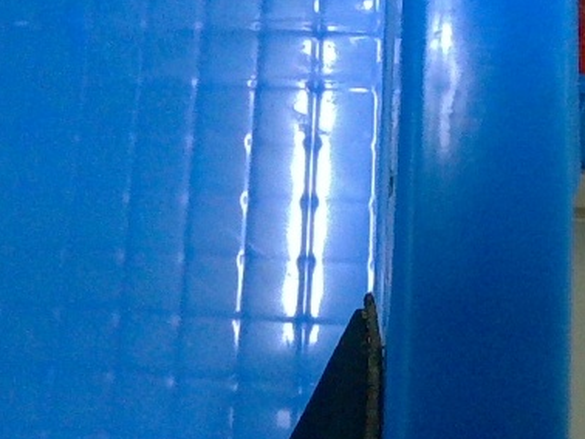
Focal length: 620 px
Q1. How much distance separates the camera from the point at (449, 245)? Tell me briefly.
A1. It's roughly 0.062m from the lens.

Q2. In this picture, how far from the camera is the point at (321, 206)? Tell me briefly.
A2. 0.219m from the camera.

Q3. How far does the camera sit from the point at (310, 282)? Tell me briefly.
A3. The camera is 0.217m from the point at (310, 282).

Q4. What distance is there between the point at (95, 421) and the point at (85, 334)? Tell me briefly.
A4. It's about 0.030m.

Q5. how far away is the point at (321, 206) from the point at (449, 245)
Tell me briefly.
A5. approx 0.157m

Q6. How far is the point at (149, 164) away from the point at (310, 282)? Tell me briefly.
A6. Approximately 0.072m.

